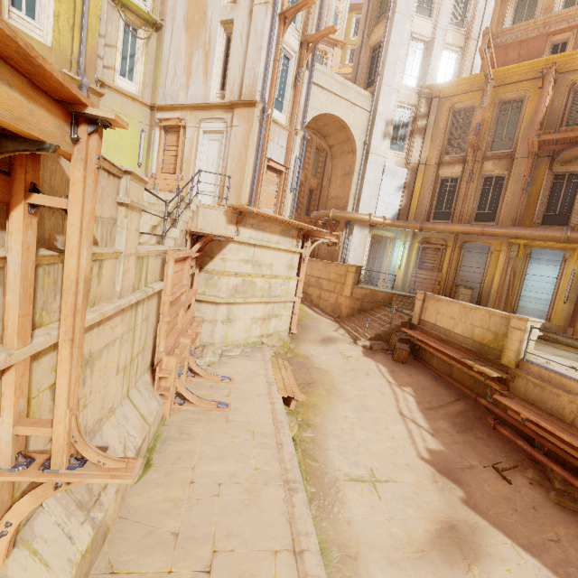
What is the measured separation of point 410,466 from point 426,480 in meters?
0.44

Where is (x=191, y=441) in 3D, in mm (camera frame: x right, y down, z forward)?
(-1884, 2954, 5609)

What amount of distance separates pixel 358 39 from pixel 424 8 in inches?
153

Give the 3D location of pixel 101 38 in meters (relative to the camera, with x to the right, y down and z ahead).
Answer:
(-7.75, -10.36, 11.95)

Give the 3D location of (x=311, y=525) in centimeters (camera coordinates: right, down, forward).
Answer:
(32, 345, 423)

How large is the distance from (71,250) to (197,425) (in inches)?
204

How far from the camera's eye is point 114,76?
12750mm

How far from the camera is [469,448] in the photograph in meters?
7.87

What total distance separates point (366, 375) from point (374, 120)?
48.7ft

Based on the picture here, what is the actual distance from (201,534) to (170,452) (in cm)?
170

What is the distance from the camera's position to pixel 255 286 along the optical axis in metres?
11.2

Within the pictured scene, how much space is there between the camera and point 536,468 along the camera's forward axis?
22.9 ft

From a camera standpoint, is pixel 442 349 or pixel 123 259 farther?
pixel 442 349

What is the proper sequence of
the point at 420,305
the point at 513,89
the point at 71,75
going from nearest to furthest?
the point at 71,75, the point at 420,305, the point at 513,89

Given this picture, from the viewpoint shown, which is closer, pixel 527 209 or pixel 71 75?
pixel 71 75

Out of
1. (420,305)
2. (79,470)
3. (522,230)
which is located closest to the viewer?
(79,470)

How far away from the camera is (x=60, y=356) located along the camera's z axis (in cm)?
209

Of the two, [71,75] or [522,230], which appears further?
[522,230]

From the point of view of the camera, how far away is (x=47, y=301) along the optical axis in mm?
2500

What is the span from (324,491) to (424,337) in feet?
25.1

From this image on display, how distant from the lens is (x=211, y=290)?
10008 mm

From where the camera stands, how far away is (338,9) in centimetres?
3478

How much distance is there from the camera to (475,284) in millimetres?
16203
